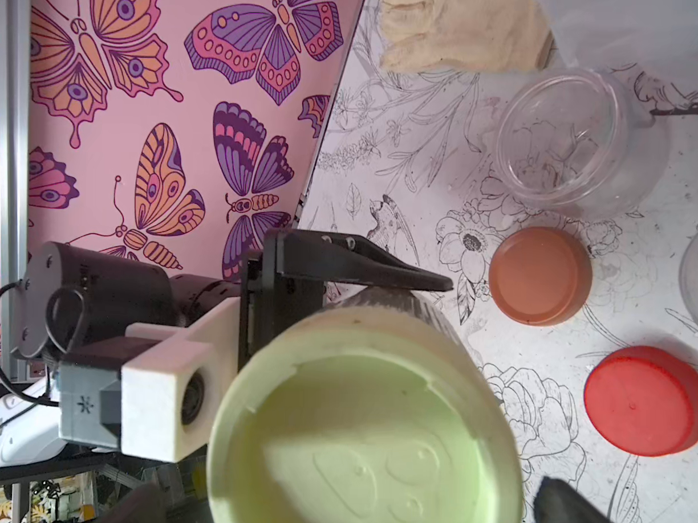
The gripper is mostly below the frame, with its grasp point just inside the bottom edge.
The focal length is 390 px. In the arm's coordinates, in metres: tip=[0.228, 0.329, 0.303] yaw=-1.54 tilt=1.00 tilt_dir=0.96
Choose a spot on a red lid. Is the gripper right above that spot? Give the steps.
Red lid: at (648, 401)
Going straight down, the gripper lands at: (657, 387)
Gap right in the picture ≈ -0.005 m
Gap up in the picture ≈ -0.010 m
Picture right, in the arm's axes = (cos(yaw), sin(yaw)) = (cos(-1.54), sin(-1.54)) = (0.031, -1.000)
Picture up, in the arm's axes = (-sin(yaw), cos(yaw)) = (1.000, 0.031)
Move = gap right × picture right + gap up × picture up = -0.005 × (0.031, -1.000) + (-0.010) × (1.000, 0.031) = (-0.010, 0.005) m
New position = tip + move = (0.228, 0.329) + (-0.010, 0.005) = (0.218, 0.334) m
Distance to move = √((-0.010)² + 0.005²) = 0.011 m
Lined up (within 0.02 m)? 0.011 < 0.02, so yes
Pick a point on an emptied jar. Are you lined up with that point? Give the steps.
Emptied jar: at (580, 144)
Going straight down, the gripper lands at: (657, 387)
Gap right in the picture ≈ -0.018 m
Gap up in the picture ≈ 0.144 m
Picture right, in the arm's axes = (cos(yaw), sin(yaw)) = (cos(-1.54), sin(-1.54)) = (0.031, -1.000)
Picture up, in the arm's axes = (-sin(yaw), cos(yaw)) = (1.000, 0.031)
Move = gap right × picture right + gap up × picture up = -0.018 × (0.031, -1.000) + 0.144 × (1.000, 0.031) = (0.143, 0.022) m
New position = tip + move = (0.228, 0.329) + (0.143, 0.022) = (0.371, 0.351) m
Distance to move = √(0.143² + 0.022²) = 0.145 m
Lined up (within 0.02 m)? 0.145 ≥ 0.02, so no
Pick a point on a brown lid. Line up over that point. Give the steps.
Brown lid: at (542, 273)
Going straight down, the gripper lands at: (657, 387)
Gap right in the picture ≈ -0.079 m
Gap up in the picture ≈ 0.078 m
Picture right, in the arm's axes = (cos(yaw), sin(yaw)) = (cos(-1.54), sin(-1.54)) = (0.031, -1.000)
Picture up, in the arm's axes = (-sin(yaw), cos(yaw)) = (1.000, 0.031)
Move = gap right × picture right + gap up × picture up = -0.079 × (0.031, -1.000) + 0.078 × (1.000, 0.031) = (0.076, 0.081) m
New position = tip + move = (0.228, 0.329) + (0.076, 0.081) = (0.304, 0.410) m
Distance to move = √(0.076² + 0.081²) = 0.111 m
Lined up before moving (within 0.02 m)? 0.111 ≥ 0.02, so no
